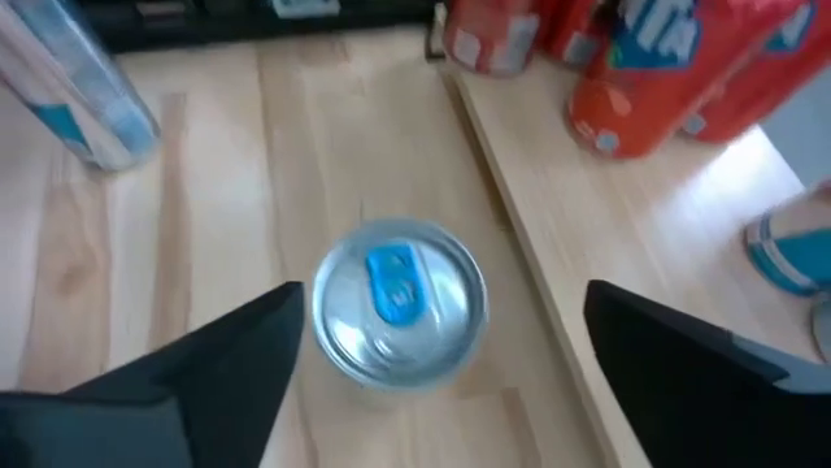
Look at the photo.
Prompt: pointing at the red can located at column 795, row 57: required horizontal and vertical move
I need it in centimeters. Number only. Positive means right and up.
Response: [17.9, 6.3]

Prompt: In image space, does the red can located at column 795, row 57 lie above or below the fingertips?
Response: above

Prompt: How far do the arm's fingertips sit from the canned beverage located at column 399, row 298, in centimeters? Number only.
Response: 2.0

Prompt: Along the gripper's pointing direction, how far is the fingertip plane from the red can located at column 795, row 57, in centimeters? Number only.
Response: 12.8

